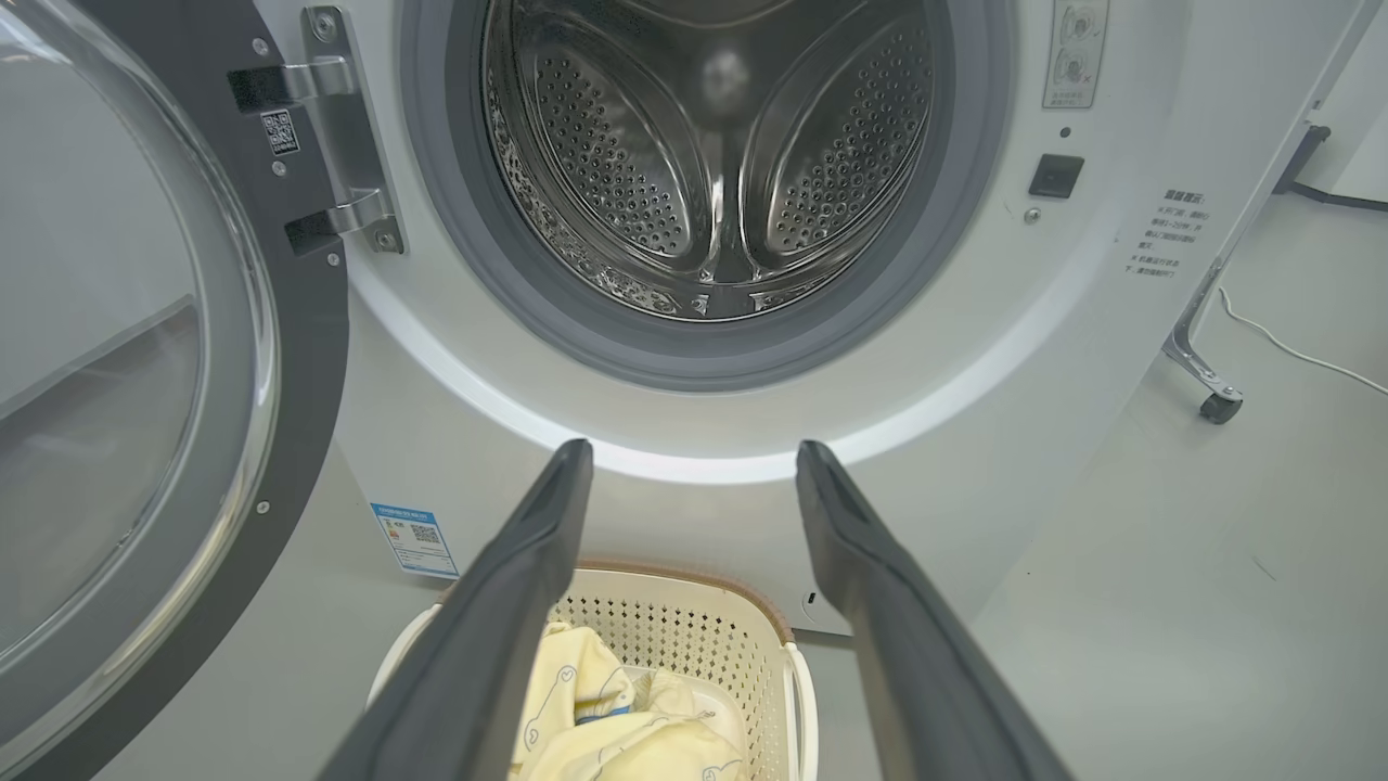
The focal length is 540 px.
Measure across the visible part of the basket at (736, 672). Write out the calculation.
Actual size ≈ 21.1 cm
Endpoints: (599, 564), (817, 736)
Size in the image = √((817 - 599)² + (736 - 564)²) = 278 px
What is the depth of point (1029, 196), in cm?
27.9
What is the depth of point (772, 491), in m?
0.411
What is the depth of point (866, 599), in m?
0.073
